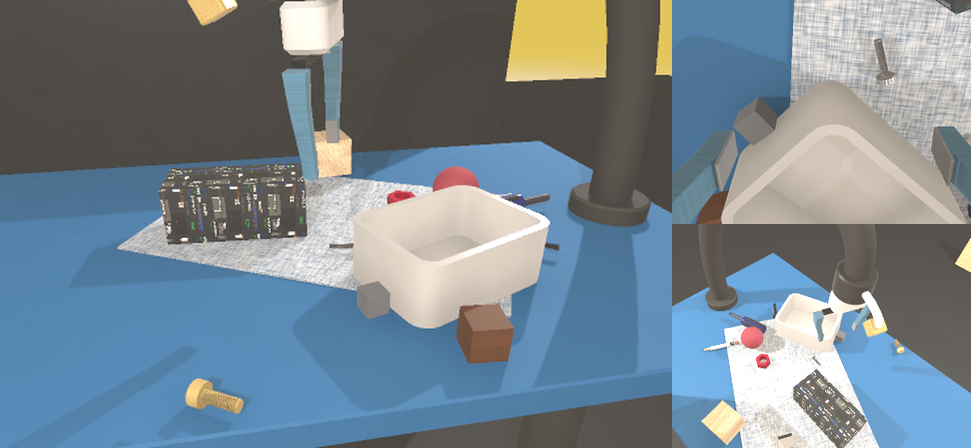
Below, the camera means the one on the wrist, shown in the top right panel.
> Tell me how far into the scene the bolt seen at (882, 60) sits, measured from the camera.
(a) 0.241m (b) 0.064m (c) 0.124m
a
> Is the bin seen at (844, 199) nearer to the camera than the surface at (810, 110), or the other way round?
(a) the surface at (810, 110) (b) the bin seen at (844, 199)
a
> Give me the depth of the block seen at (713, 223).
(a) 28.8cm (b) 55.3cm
a
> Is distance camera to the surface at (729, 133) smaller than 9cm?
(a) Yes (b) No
b
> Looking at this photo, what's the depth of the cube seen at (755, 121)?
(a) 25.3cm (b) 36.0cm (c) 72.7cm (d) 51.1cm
a
